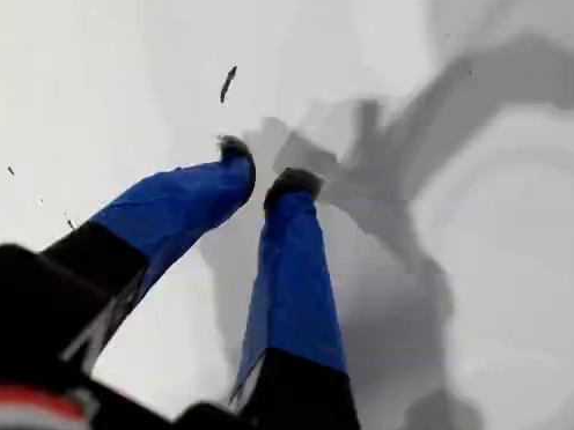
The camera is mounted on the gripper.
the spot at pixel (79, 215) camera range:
8.2 inches
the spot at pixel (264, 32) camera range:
5.9 inches
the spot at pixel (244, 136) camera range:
6.2 inches
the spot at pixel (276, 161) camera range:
6.1 inches
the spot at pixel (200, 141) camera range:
6.6 inches
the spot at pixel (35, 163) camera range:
8.4 inches
